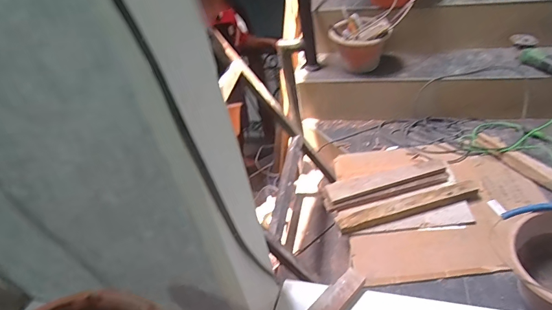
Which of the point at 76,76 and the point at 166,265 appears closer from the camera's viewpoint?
the point at 76,76

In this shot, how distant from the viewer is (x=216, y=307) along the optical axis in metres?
0.719

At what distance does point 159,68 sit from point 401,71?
1.429 metres

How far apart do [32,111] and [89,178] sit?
0.365 ft

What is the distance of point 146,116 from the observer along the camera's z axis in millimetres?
433

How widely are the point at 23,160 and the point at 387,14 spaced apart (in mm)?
1407

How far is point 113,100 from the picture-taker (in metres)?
0.436

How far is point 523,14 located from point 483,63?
27.4cm

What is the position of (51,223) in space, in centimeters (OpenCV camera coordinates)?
(-38.0, 11.9, 67.7)

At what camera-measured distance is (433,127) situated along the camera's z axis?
1.564 m

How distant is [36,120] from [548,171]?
145.5 cm

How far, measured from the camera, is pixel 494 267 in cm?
101.2

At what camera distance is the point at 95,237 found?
0.665 m

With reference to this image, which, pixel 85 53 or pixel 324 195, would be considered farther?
pixel 324 195

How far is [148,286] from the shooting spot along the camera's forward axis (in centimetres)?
73.7

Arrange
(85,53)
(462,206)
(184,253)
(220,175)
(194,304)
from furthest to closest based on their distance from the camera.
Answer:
(462,206) > (194,304) > (184,253) > (220,175) > (85,53)

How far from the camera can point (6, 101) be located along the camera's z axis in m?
0.490

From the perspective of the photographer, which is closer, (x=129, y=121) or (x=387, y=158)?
(x=129, y=121)

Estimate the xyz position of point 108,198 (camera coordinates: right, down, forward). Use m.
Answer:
(-0.240, 0.064, 0.569)

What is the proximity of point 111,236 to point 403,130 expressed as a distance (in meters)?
1.285

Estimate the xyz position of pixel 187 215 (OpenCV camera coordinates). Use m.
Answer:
(-0.121, 0.085, 0.533)

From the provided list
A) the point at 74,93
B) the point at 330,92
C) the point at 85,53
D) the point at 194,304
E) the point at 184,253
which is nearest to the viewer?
the point at 85,53

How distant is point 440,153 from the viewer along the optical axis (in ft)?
4.679
